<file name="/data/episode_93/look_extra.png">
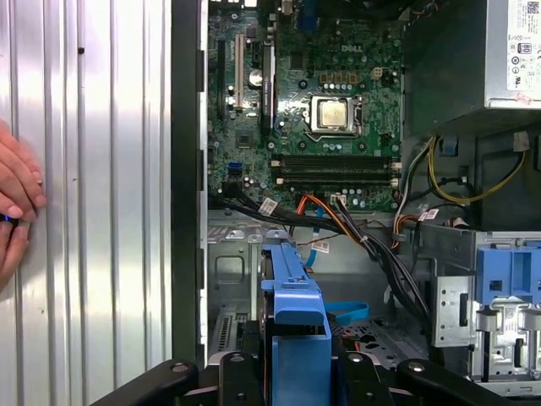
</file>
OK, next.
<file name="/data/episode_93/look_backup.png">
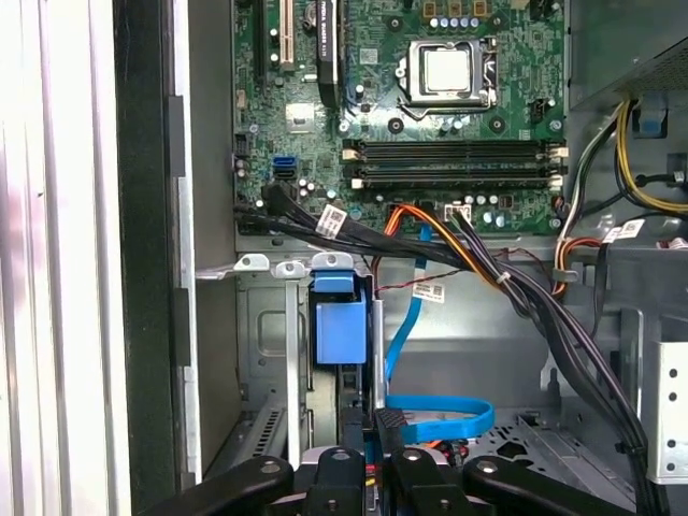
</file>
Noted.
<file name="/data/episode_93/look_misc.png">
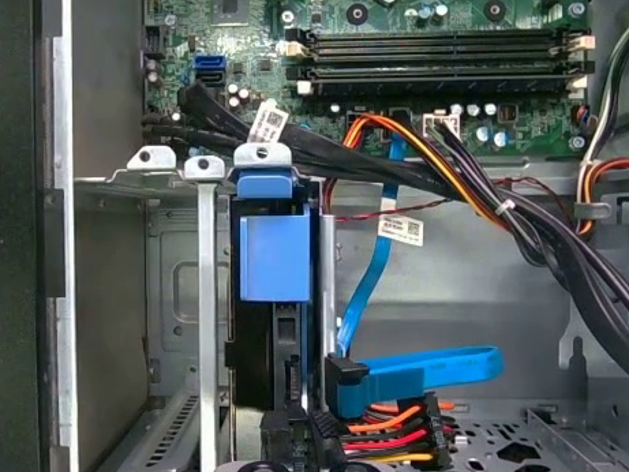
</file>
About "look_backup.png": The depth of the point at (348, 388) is 19.0 cm.
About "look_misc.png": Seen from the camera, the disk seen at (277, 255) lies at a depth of 16.6 cm.
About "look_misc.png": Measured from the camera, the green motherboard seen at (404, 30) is 30.4 cm away.
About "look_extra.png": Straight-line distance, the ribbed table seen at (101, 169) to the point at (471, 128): 44.2 cm.
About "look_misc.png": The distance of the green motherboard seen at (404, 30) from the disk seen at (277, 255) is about 19.3 cm.
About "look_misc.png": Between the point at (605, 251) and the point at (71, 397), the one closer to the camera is the point at (71, 397).
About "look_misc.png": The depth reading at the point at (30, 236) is 14.7 cm.
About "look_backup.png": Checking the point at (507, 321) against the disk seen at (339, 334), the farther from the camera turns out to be the point at (507, 321).
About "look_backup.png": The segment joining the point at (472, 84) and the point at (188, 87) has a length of 21.9 cm.
